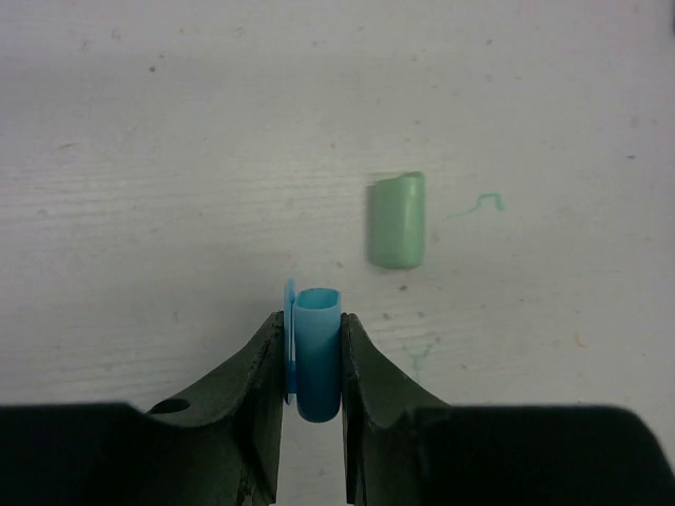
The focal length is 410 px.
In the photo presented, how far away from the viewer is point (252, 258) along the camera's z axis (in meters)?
0.178

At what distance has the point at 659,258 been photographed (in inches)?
9.35

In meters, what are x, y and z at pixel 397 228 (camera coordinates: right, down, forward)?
(0.023, -0.012, 0.179)

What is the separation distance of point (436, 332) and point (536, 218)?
82 millimetres

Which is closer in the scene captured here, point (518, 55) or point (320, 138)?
point (320, 138)

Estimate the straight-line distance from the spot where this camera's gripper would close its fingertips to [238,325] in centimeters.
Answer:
4.7

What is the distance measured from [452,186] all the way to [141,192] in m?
0.141

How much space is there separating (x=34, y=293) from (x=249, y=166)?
98 millimetres

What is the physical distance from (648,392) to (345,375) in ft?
0.723

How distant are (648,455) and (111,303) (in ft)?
0.581

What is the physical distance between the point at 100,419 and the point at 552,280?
0.743 ft

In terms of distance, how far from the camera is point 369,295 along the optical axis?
0.631 ft

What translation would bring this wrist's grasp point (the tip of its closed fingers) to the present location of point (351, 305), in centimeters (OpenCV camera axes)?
(1.2, -0.2, 4.2)

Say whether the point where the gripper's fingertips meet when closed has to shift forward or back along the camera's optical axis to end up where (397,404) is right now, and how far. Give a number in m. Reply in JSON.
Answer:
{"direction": "back", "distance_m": 0.074}

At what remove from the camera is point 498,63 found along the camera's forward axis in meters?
0.210

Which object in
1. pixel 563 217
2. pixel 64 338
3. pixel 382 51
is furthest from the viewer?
pixel 563 217

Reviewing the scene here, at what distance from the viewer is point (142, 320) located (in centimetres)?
16.7

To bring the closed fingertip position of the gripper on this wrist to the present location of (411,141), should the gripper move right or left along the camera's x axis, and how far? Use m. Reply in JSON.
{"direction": "right", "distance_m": 0.041}

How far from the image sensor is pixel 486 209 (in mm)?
208

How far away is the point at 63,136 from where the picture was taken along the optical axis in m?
0.160

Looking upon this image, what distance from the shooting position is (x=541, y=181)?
8.52 inches

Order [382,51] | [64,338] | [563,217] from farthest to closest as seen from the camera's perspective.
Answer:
[563,217] → [382,51] → [64,338]

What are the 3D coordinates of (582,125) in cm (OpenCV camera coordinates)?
(13.1, -7.2, 22.3)

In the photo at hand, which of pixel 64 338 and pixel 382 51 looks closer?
pixel 64 338

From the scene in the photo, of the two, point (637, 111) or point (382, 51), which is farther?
point (637, 111)

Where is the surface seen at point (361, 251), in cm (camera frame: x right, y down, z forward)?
(0.8, -0.2, 19.1)

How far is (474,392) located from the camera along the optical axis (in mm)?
206
